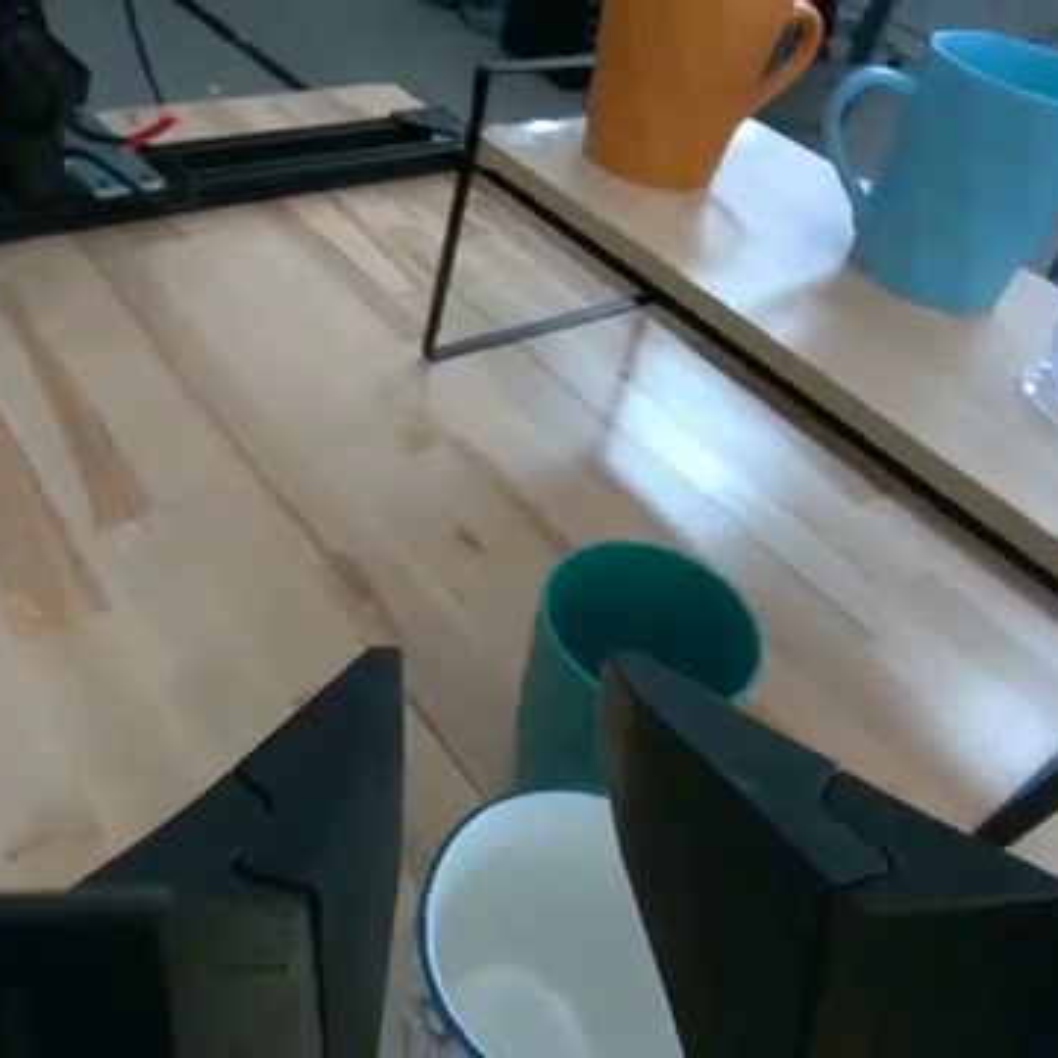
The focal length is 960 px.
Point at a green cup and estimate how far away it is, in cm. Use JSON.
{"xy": [633, 601], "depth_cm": 36.7}
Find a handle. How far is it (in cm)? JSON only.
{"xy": [868, 77], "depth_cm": 40.8}
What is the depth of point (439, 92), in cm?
317.0
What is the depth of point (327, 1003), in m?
0.060
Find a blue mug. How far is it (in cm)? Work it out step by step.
Position in the image: (1018, 113)
Endpoints: (845, 80), (1056, 218)
Size in pixels = √((1056 − 845)² + (218 − 80)²) = 252 px
Actual size ≈ 10.7 cm
Depth = focal length × actual size / size in pixels = 960 × 10.7 / 252 = 40.8 cm
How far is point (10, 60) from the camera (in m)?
0.559
